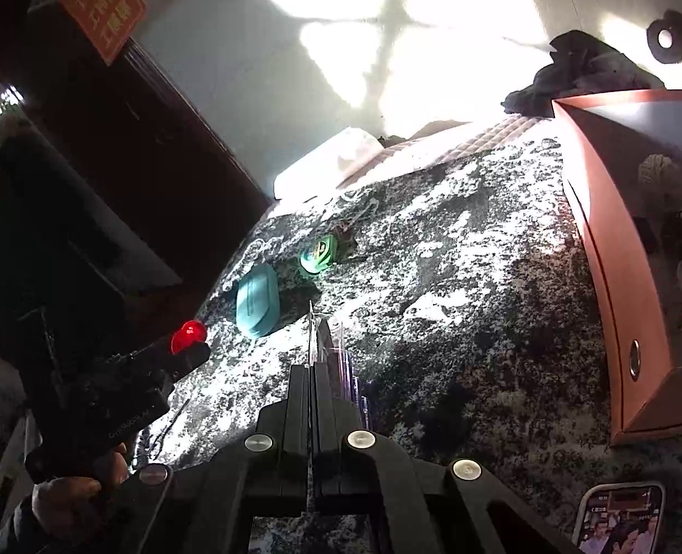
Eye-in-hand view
The point at (513, 353) has a depth from the camera of 0.27 m.
The point at (272, 505) appears at a camera distance of 0.06 m.
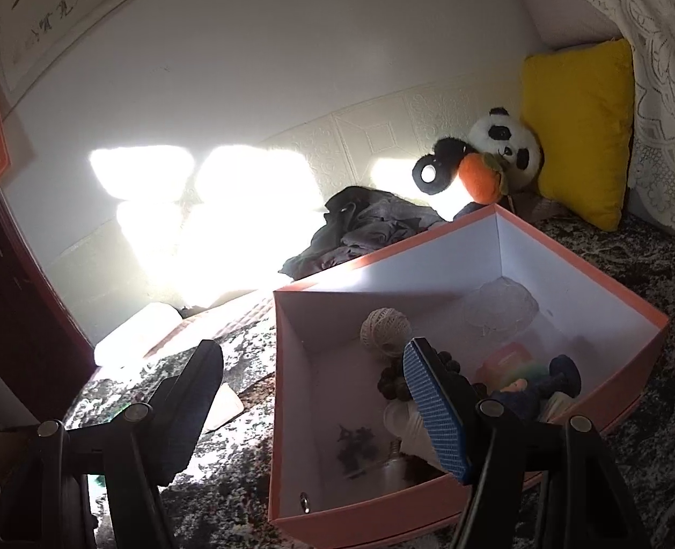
The point at (292, 330) has a depth from the camera of 0.44 m.
The point at (74, 378) appears at a camera distance of 0.98 m.
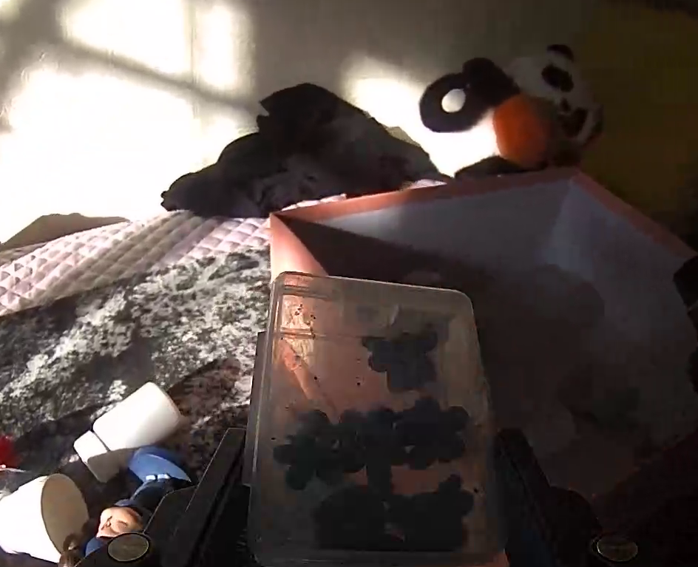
The point at (659, 459) has a depth from the camera of 0.24 m.
The point at (50, 380) appears at a camera distance of 0.42 m.
